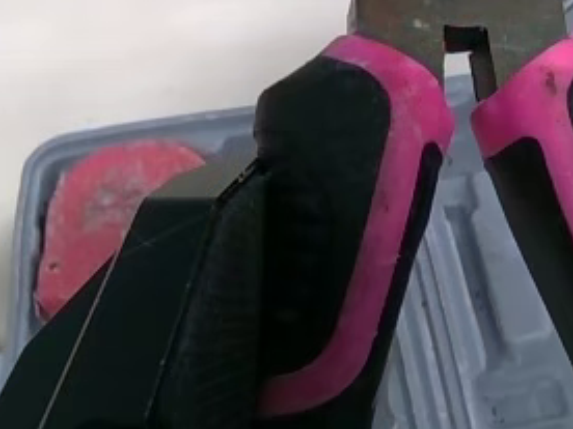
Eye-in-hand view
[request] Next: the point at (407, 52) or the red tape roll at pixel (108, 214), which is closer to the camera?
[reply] The point at (407, 52).
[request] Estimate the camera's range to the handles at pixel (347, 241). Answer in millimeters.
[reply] 78 millimetres.
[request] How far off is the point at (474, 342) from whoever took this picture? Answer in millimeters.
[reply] 254 millimetres.
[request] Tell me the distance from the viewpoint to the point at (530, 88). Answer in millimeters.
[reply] 82 millimetres.
